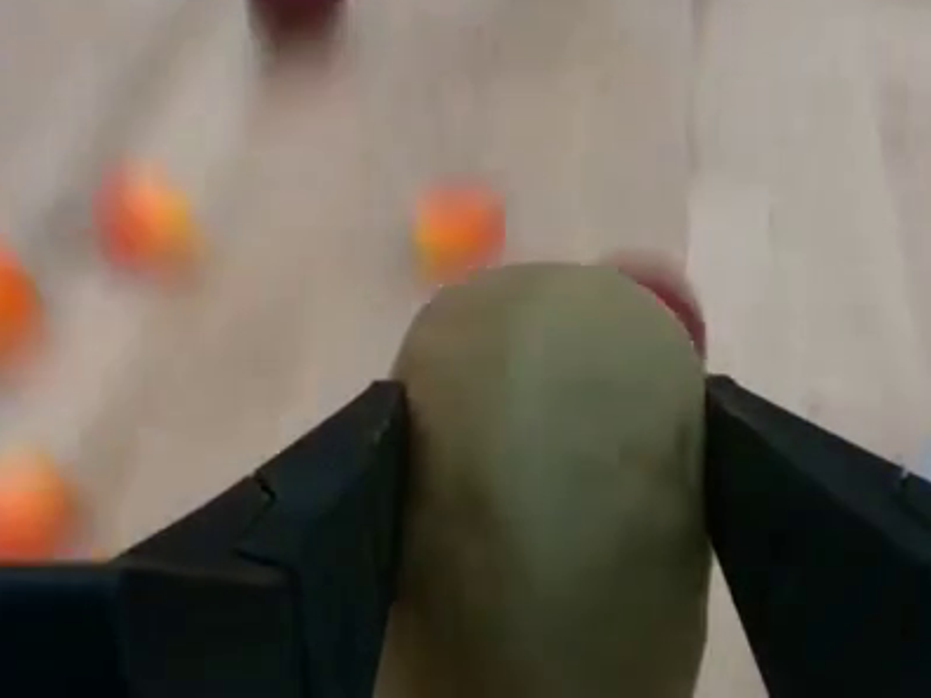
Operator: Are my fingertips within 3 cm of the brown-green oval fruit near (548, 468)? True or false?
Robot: true
